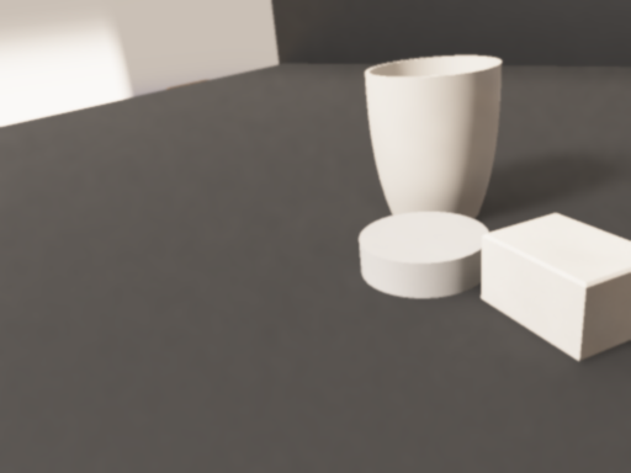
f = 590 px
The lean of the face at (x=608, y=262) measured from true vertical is 90 deg.
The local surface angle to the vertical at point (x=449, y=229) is 90 deg.
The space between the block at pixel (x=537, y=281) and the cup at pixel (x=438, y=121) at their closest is 6 cm.
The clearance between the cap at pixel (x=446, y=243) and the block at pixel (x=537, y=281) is 1 cm.
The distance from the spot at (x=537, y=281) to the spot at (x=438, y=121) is 11 cm.
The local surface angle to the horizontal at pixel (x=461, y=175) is 81 deg.
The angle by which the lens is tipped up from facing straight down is 67 deg.
